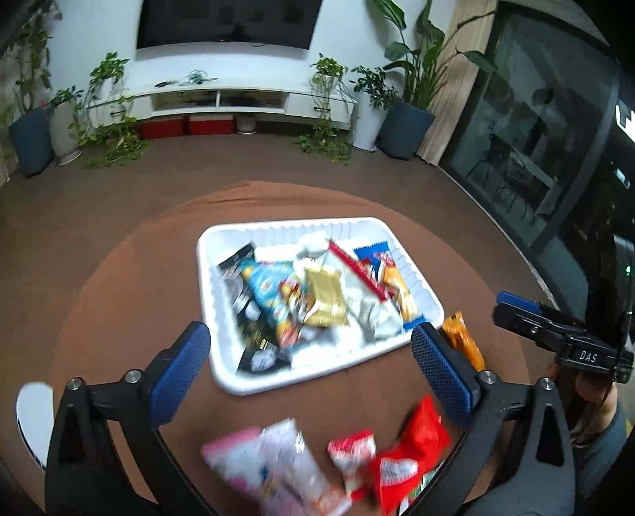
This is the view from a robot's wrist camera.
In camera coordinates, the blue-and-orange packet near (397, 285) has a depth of 29.0 cm.
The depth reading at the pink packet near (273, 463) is 15.1 cm.
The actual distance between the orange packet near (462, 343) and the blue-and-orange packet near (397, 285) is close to 12.3 cm.
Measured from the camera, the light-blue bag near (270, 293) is 23.5 cm away.
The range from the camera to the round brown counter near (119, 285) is 24.1 cm.
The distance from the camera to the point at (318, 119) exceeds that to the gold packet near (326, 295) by 141.2 cm.
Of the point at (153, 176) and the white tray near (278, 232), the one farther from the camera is the point at (153, 176).
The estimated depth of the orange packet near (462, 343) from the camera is 26.0 cm.
